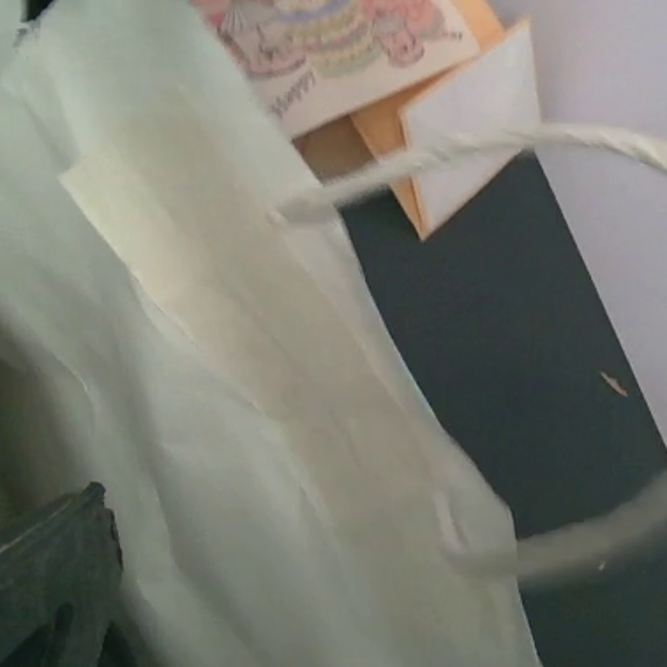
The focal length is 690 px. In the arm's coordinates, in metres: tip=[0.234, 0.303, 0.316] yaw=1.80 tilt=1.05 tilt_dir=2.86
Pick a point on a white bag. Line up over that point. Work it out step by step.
White bag: at (258, 424)
Where the gripper would land: (1, 560)
Error right in the image ≈ 0.015 m
Error up in the image ≈ 0.030 m
Image right, in the arm's axes = (cos(yaw), sin(yaw)) = (cos(1.80), sin(1.80)) = (-0.227, 0.974)
Image up, in the arm's axes = (-sin(yaw), cos(yaw)) = (-0.974, -0.227)
Move = error right * image right + error up * image up = 0.015 * (-0.227, 0.974) + 0.030 * (-0.974, -0.227) = (-0.033, 0.008) m
Goal = tip + move = (0.234, 0.303) + (-0.033, 0.008) = (0.201, 0.311) m
Length of the move = sqrt((-0.033)^2 + 0.008^2) = 0.034 m
Lined up to begin with (within 0.02 m)? 0.034 >= 0.02, so no
